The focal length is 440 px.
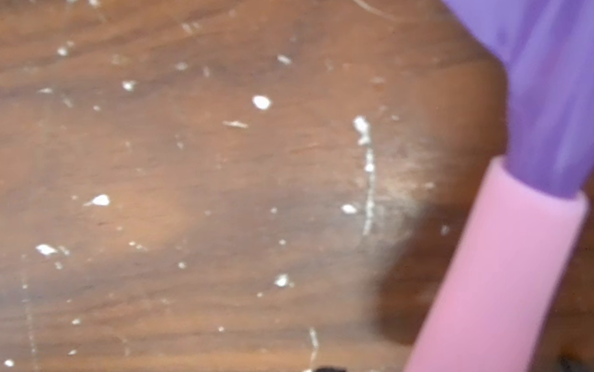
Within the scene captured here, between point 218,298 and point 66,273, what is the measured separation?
63 millimetres

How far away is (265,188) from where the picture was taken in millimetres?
117

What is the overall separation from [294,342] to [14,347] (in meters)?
0.137

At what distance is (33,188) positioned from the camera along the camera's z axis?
0.169 m

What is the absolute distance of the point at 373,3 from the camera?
0.274ft

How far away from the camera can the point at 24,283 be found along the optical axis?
7.68 inches

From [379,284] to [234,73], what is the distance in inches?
2.29

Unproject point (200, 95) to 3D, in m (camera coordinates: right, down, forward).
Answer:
(-0.022, -0.021, 0.118)

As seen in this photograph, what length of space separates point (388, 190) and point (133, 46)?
0.073 m

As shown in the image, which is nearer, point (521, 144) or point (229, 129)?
point (521, 144)

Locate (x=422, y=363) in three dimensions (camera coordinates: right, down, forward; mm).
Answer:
(24, 31, 82)

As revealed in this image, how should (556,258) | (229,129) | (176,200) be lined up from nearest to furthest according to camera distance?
(556,258) → (229,129) → (176,200)

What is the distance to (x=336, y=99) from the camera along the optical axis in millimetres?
96

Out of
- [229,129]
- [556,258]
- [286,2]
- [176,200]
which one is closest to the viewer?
[556,258]

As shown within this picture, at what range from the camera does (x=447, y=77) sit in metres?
0.080

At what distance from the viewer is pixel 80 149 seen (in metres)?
0.150

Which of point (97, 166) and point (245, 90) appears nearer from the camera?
point (245, 90)

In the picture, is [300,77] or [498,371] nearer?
[498,371]

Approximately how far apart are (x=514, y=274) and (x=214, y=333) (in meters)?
0.103

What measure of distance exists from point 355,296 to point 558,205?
59 mm

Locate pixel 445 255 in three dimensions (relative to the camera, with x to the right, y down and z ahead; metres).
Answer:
(0.033, 0.015, 0.095)

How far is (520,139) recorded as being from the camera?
0.229 ft

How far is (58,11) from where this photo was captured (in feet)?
0.439
